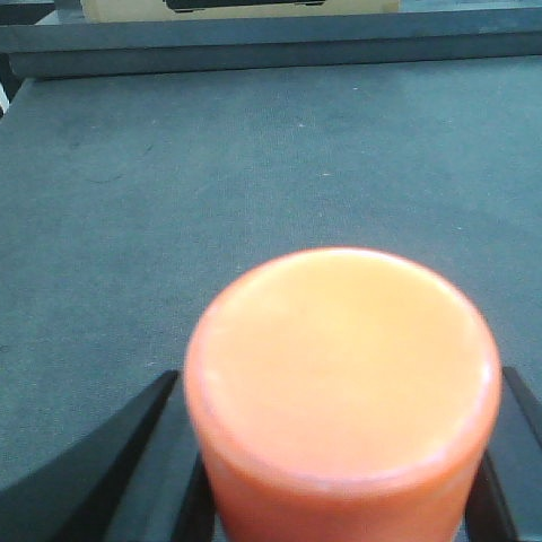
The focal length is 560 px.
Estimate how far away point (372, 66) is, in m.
0.87
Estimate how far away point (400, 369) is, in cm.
8.4
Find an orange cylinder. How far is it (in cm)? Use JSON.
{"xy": [343, 361], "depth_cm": 8.4}
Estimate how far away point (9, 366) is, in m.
0.47
